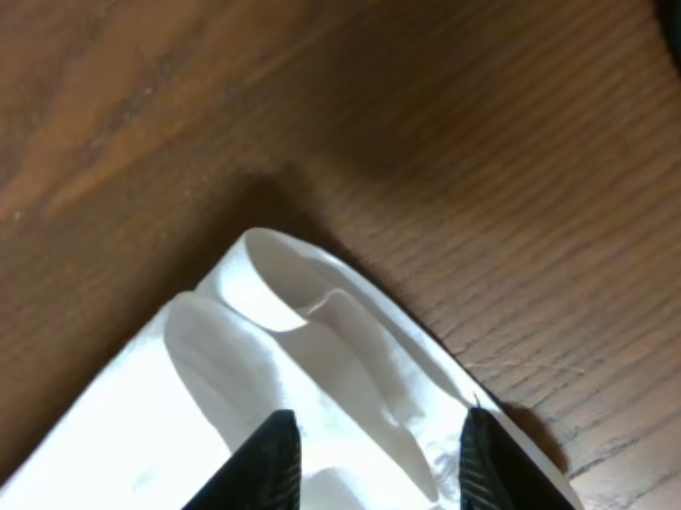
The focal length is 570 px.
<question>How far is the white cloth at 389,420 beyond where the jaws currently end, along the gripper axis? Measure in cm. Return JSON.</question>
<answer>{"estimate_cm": 5.4}</answer>
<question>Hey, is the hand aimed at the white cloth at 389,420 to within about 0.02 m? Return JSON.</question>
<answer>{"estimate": false}</answer>
